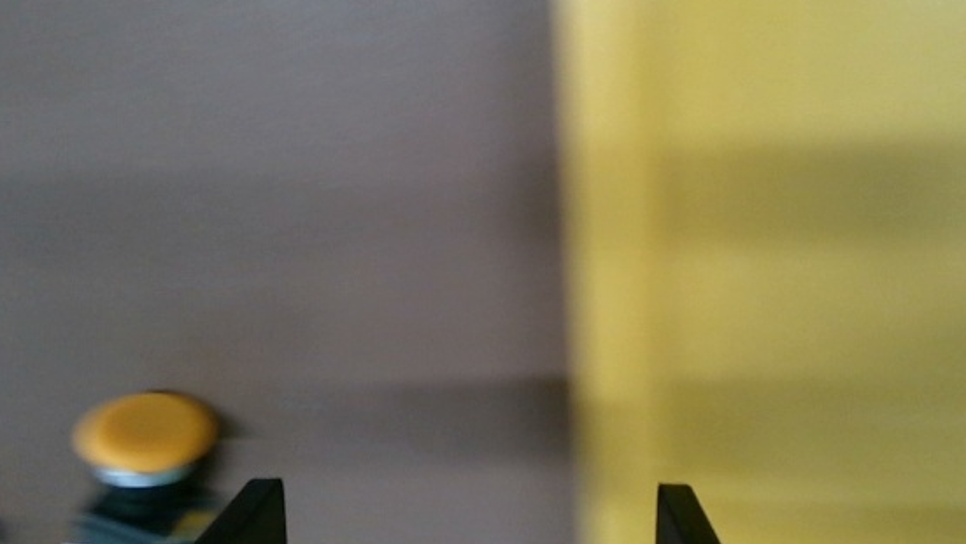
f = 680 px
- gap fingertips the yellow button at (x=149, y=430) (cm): 13.9
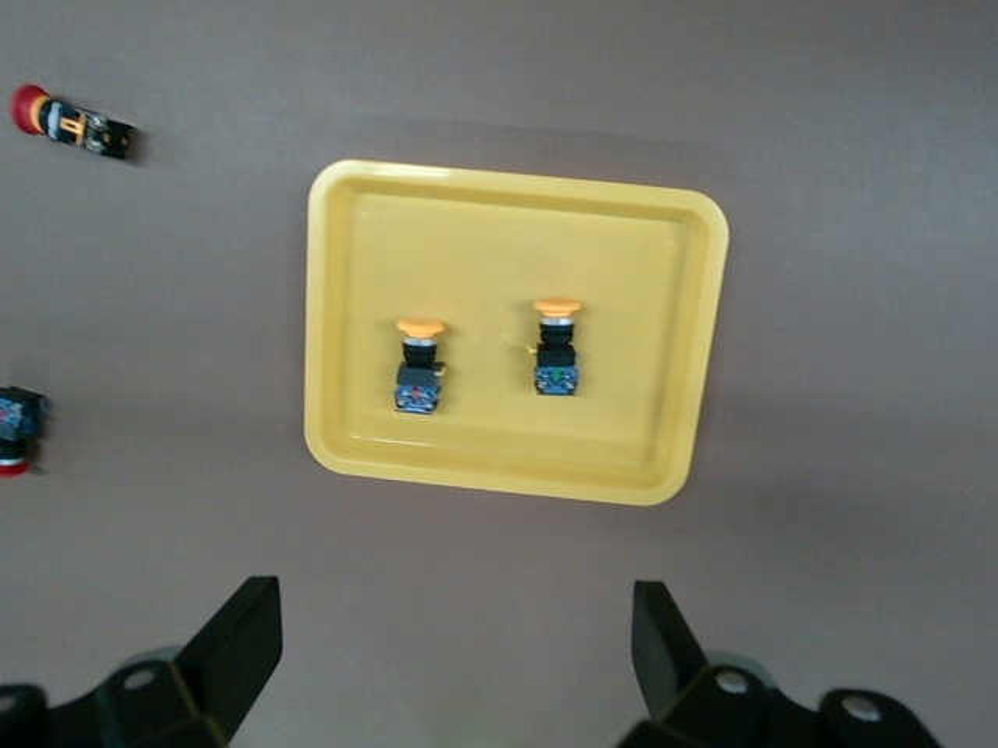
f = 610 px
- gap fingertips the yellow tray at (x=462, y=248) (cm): 38.6
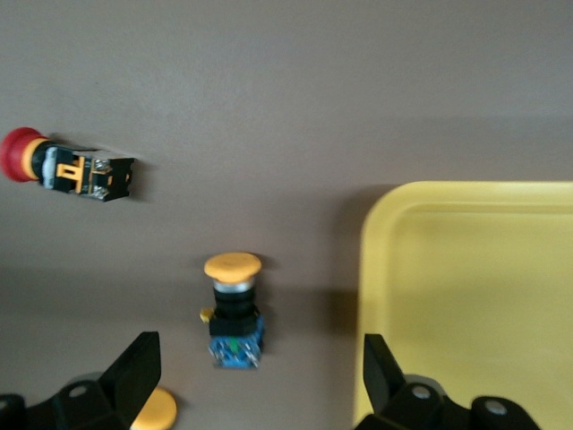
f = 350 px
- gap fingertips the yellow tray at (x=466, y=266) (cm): 16.4
